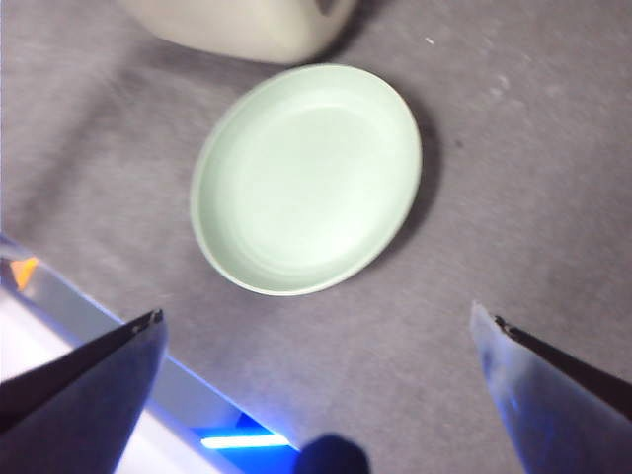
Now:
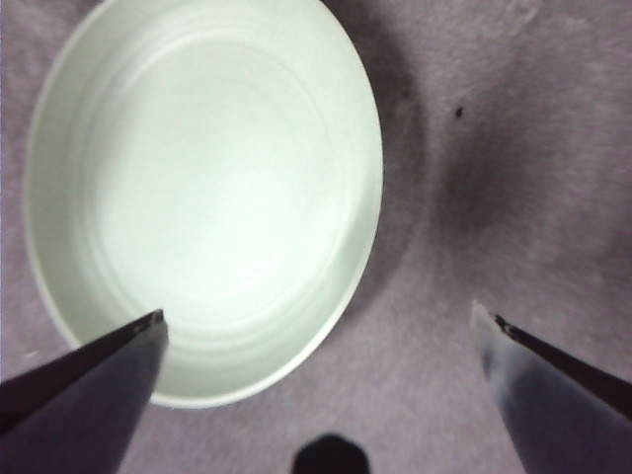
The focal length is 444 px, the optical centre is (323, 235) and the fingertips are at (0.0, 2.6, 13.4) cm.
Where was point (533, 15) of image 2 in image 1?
[499, 100]
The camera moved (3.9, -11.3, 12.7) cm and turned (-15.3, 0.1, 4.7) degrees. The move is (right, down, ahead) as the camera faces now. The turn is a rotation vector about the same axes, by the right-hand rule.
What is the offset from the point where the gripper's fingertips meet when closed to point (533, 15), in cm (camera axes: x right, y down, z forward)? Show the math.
Same point in image 1: (499, 100)
Lens distortion: small
With the camera's turn undone = (499, 100) rotated by (15.3, -0.1, -4.7) degrees = (503, -61)
Parallax in y = -61 - 15 = -76 px
Pixels from centre = -61 - 235 = -296 px
Depth = (focal length × move down - pixels from centre × move ahead) / parallax = (444 × (-11.3) - (-296) × 12.7) / (-76) = (-5017.2 - (-3759.2)) / (-76) = -1258 / (-76) = 16.6 cm
Right of the camera = (x - centre x) × depth / focal length = (533 - 323) × 16.6 / 444 = 7.9 cm
Down from the camera = (y - centre y) × depth / focal length = (15 - 235) × 16.6 / 444 = -8.2 cm
From the fingertips = (right, down, depth) - fingertips = (7.9, -8.2, 16.6) - (0.0, 2.6, 13.4) = (7.9, -10.8, 3.2) cm
Is that point where the fingertips would close? no
